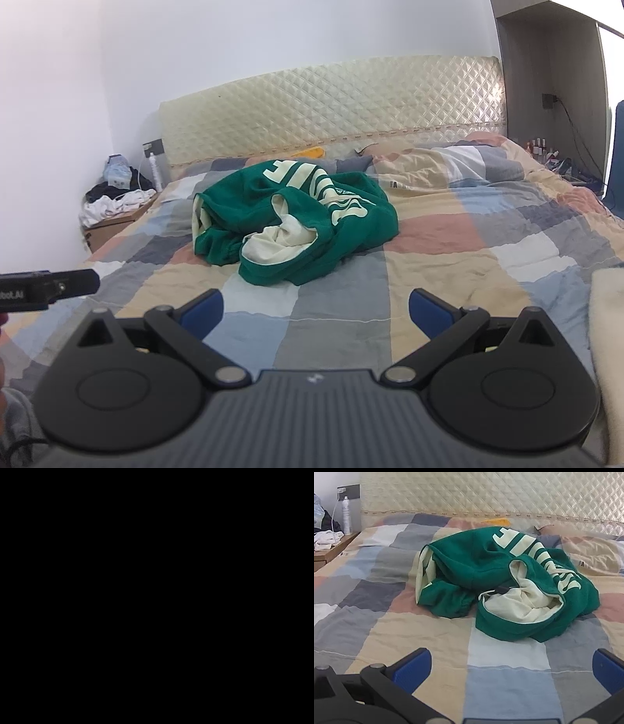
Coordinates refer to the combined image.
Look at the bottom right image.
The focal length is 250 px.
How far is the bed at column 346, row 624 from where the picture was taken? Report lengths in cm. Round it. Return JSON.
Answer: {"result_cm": 64}
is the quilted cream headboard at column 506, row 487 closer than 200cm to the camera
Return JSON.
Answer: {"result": true}
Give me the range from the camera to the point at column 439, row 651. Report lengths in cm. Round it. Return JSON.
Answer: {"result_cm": 57}
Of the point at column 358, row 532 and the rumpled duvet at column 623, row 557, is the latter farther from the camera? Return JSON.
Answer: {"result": false}
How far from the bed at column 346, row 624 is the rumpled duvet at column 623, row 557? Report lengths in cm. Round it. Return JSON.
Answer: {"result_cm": 108}
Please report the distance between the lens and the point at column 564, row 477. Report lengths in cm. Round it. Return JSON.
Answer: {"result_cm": 120}
